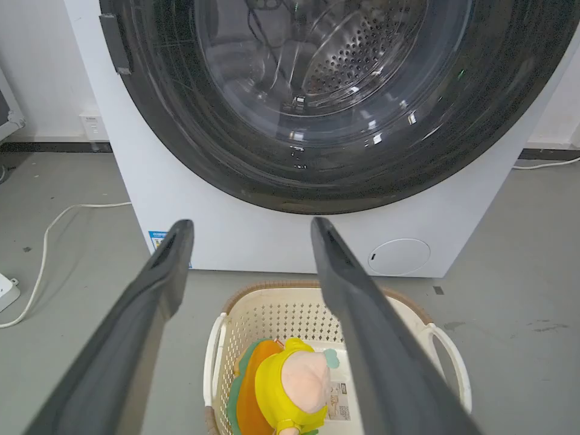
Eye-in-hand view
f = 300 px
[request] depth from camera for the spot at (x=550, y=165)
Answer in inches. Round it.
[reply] 41 in
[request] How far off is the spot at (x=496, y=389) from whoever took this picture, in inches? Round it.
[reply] 20 in
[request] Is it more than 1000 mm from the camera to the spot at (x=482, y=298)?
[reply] No
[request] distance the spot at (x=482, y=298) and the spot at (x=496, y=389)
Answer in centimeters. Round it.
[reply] 19 cm
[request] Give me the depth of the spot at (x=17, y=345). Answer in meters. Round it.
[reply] 0.50 m
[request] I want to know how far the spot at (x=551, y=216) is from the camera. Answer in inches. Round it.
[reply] 34 in
